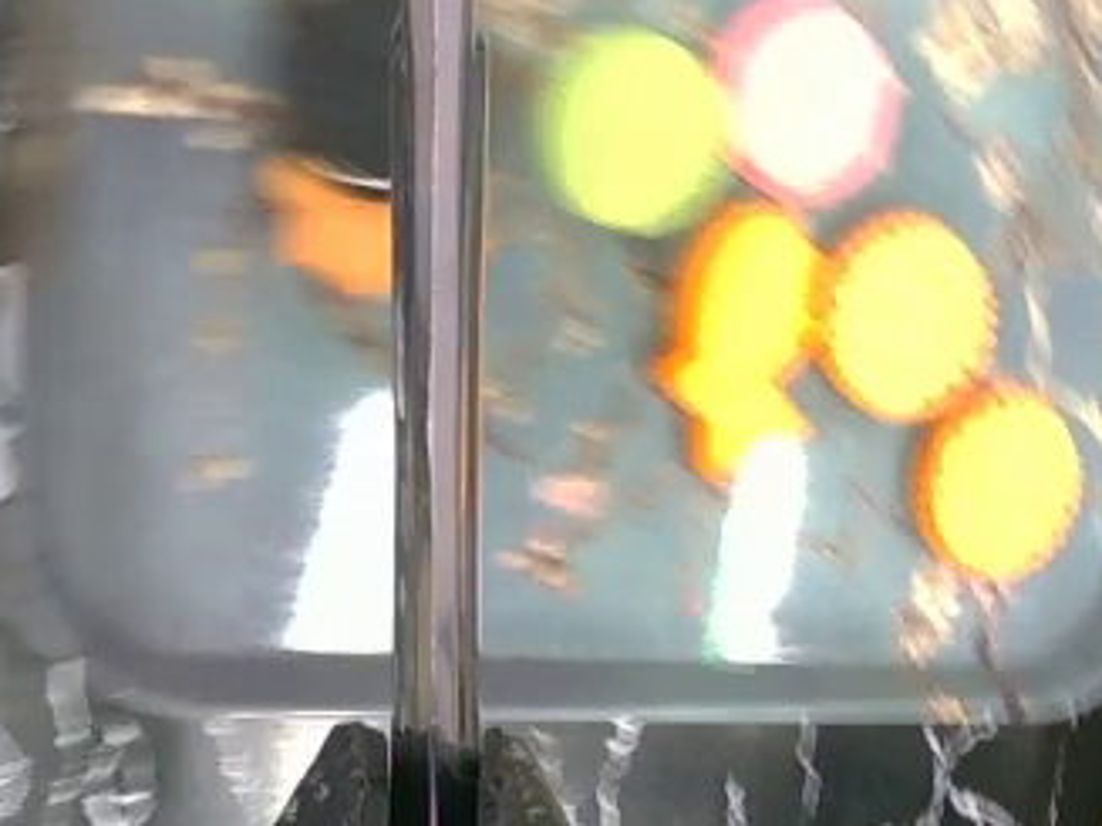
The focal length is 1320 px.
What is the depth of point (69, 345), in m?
0.282
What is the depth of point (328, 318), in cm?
29.6
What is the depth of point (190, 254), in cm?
28.6
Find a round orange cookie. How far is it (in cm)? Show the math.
Position in the image: (1002, 480)
Edges: (935, 551), (1063, 422)
Size in pixels = √((1063 − 935)² + (551 − 422)²) = 182 px
Actual size ≈ 4.9 cm
Depth = focal length × actual size / size in pixels = 1320 × 4.9 / 182 = 35.5 cm
